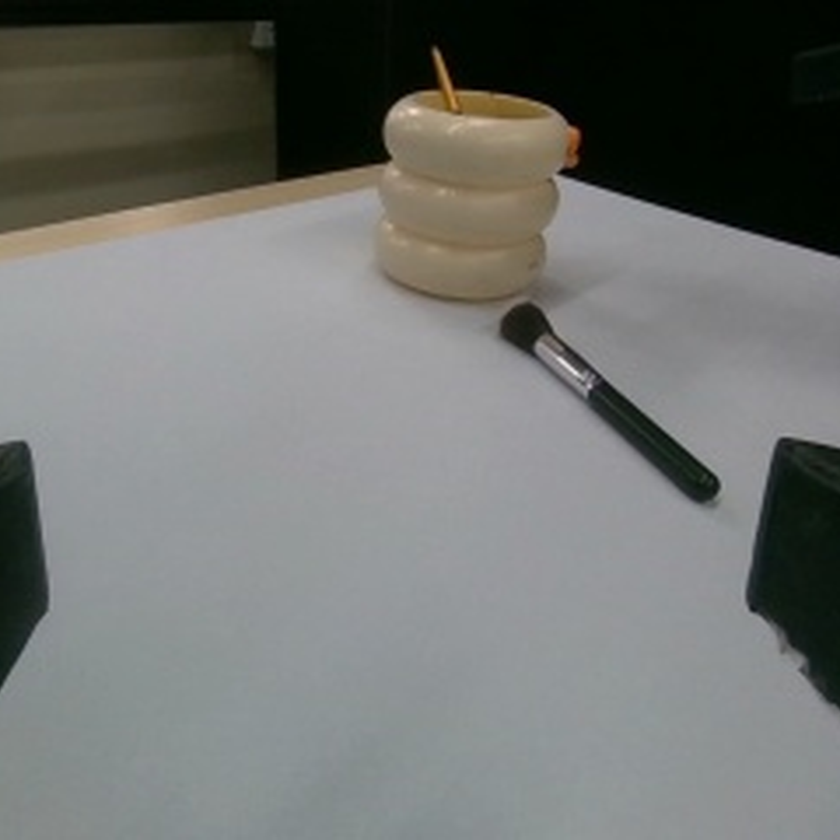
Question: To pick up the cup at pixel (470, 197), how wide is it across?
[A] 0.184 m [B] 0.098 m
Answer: B

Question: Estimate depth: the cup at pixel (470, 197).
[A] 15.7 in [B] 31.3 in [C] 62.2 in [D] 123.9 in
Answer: A

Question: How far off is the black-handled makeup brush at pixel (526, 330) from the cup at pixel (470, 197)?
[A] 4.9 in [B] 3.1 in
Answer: B

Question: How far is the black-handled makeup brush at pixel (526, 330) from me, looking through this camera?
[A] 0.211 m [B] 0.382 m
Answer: B

